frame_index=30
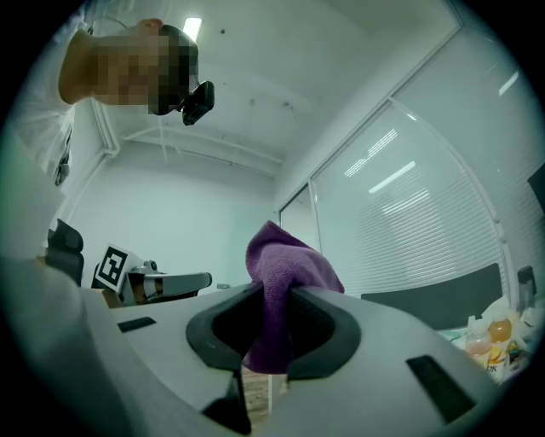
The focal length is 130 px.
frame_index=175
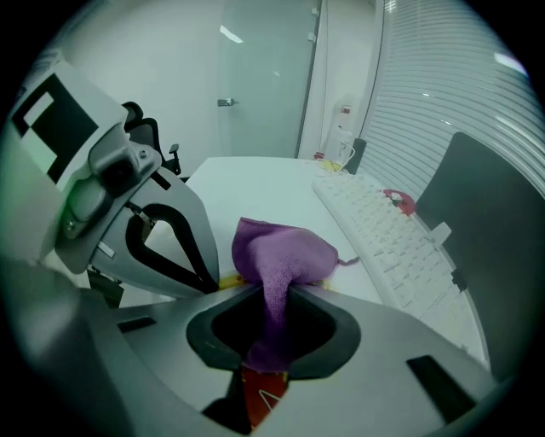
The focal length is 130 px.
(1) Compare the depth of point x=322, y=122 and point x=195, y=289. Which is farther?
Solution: point x=322, y=122
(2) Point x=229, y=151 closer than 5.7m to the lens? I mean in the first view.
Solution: yes
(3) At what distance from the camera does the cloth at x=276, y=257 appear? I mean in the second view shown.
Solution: 0.12m
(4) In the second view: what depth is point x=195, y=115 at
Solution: 1.05m
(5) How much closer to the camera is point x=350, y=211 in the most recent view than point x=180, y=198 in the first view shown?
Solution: 1.67m
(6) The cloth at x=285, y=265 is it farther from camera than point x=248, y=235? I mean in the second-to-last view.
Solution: no
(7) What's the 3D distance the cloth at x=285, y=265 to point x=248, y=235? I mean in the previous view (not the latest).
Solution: 1.96m
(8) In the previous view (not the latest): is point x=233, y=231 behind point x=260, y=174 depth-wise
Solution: no
